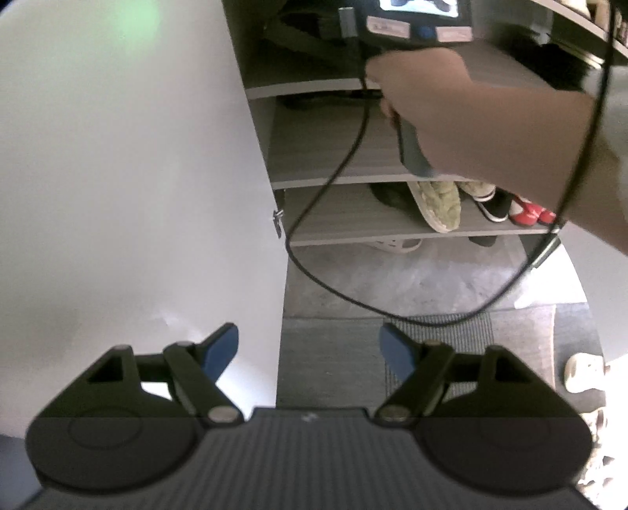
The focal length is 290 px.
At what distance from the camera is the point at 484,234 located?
1.910 ft

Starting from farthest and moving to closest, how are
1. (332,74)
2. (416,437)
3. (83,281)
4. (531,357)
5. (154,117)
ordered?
1. (531,357)
2. (332,74)
3. (154,117)
4. (83,281)
5. (416,437)

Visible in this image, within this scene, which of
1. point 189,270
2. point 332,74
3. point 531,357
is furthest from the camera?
point 531,357

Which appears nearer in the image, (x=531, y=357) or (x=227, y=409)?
(x=227, y=409)

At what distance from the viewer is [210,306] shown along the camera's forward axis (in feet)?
0.82

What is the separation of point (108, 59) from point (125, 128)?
4.4 centimetres

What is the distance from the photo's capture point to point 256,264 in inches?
14.73

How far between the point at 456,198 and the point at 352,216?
21.7 cm

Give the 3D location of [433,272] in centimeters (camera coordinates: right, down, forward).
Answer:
(29.9, 2.2, 71.9)

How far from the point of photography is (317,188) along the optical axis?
0.65 m

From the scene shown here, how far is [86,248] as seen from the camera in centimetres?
11.0

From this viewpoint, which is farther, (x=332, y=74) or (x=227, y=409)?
(x=332, y=74)

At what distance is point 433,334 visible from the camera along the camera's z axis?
2.071ft

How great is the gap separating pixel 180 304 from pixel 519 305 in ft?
2.60

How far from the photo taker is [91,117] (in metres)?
0.10

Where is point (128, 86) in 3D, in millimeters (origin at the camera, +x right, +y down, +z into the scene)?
(-107, -101, 118)

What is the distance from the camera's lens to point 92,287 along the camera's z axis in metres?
0.12

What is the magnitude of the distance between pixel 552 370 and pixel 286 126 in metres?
0.85

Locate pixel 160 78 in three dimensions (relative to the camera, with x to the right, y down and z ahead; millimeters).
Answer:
(-103, -123, 145)

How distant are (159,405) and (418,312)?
67.3 cm

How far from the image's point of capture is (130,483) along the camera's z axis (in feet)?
0.11

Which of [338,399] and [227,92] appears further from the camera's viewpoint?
[338,399]
